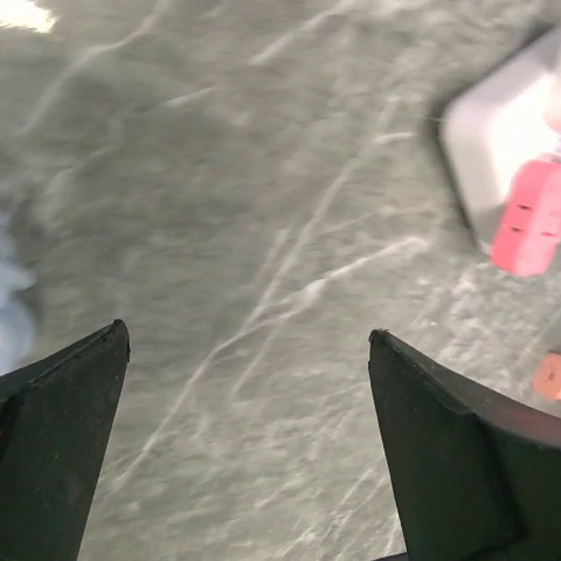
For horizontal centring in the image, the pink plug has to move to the left.
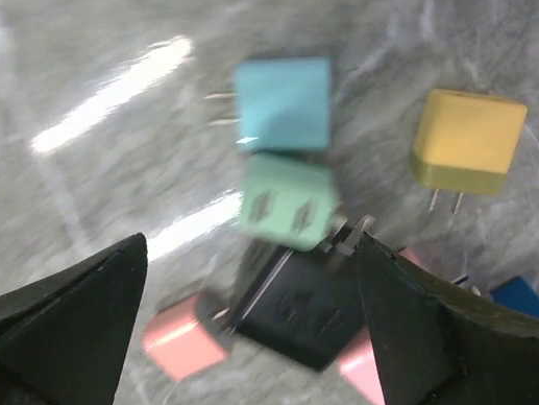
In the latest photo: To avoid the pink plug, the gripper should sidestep right.
